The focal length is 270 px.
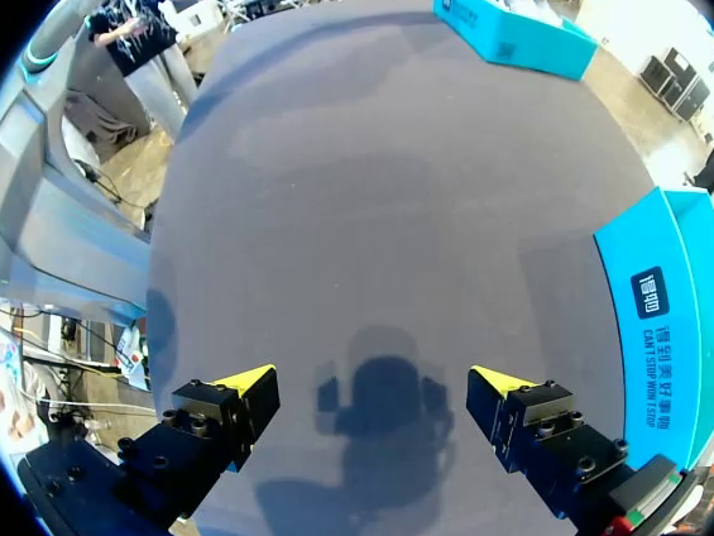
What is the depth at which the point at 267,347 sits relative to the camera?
0.872 ft

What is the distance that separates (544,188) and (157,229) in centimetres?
57.6

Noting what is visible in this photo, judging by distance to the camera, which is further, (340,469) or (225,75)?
(225,75)

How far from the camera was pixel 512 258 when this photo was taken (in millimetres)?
265

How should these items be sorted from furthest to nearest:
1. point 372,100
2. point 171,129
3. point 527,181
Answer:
1. point 171,129
2. point 372,100
3. point 527,181

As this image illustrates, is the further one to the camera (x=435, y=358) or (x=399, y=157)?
(x=399, y=157)

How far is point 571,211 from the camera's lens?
27.3 cm

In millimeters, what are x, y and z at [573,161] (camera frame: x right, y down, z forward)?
(343, -177, 296)

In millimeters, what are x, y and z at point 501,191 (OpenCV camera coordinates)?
(180, -98, 291)

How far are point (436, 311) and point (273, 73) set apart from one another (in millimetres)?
534

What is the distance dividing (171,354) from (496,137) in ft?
1.78

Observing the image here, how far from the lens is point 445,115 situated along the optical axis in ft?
1.10

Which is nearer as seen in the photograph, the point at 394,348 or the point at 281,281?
the point at 394,348

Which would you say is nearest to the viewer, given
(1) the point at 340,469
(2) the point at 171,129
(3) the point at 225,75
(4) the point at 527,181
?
(1) the point at 340,469

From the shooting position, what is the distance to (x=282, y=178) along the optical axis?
0.33m

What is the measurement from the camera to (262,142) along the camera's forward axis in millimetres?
353

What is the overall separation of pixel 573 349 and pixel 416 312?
202 millimetres

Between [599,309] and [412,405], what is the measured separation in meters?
0.27

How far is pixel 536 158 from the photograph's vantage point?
0.30 meters

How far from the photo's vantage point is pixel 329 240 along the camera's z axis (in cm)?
29.3

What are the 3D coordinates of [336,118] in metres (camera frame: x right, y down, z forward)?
(-0.033, -0.223, 0.351)

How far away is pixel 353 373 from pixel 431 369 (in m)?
0.08

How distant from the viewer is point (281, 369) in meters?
0.26
